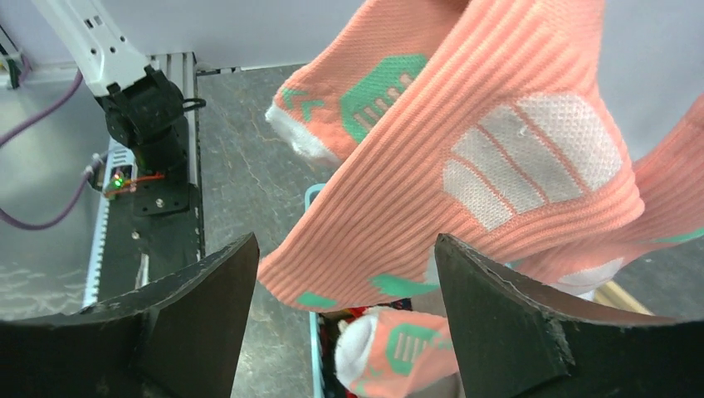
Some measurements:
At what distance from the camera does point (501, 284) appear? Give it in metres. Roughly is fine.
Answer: about 0.09 metres
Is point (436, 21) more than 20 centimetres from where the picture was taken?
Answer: no
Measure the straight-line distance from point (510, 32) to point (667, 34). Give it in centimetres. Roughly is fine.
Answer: about 67 centimetres
